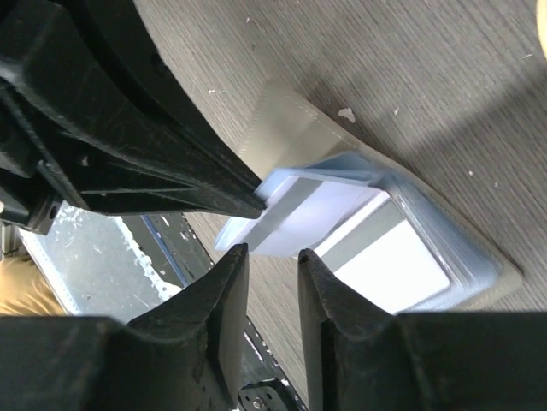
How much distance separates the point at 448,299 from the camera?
17.9cm

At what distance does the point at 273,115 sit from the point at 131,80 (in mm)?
116

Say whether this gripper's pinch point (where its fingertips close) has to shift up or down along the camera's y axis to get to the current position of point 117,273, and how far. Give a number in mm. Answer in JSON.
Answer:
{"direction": "down", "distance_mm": 68}

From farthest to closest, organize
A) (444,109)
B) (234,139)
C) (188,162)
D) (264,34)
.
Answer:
1. (234,139)
2. (264,34)
3. (444,109)
4. (188,162)

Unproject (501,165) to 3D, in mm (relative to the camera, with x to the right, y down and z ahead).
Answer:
(98, -17, 157)

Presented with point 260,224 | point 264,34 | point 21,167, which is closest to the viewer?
point 21,167

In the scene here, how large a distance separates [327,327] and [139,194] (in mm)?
129

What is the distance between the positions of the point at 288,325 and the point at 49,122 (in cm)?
23.5

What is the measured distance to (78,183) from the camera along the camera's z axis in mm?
143

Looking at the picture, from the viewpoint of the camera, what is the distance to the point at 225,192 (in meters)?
0.158

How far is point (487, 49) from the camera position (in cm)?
14.6

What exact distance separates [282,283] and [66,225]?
409mm

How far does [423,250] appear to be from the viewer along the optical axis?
179 millimetres

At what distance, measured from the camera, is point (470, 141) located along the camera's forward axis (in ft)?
0.531

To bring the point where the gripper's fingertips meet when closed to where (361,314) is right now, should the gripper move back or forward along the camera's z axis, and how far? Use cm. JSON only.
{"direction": "back", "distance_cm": 6.9}

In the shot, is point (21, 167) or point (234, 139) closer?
point (21, 167)

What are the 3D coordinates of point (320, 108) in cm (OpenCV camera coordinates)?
(2.6, -5.4, 20.5)

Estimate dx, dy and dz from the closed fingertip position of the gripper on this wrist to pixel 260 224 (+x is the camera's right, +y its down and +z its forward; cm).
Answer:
(-0.6, -1.0, 3.9)

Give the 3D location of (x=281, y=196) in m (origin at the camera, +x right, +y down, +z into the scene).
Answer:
(0.004, -0.004, 0.170)

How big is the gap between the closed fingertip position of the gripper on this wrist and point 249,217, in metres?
0.036

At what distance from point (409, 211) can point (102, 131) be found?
13.7 centimetres

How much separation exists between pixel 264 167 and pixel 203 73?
7.8 centimetres

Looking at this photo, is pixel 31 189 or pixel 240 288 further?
pixel 31 189

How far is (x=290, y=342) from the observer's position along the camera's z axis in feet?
0.988

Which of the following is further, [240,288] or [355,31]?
[355,31]

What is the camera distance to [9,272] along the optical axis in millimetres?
754

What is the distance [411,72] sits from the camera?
0.550 feet
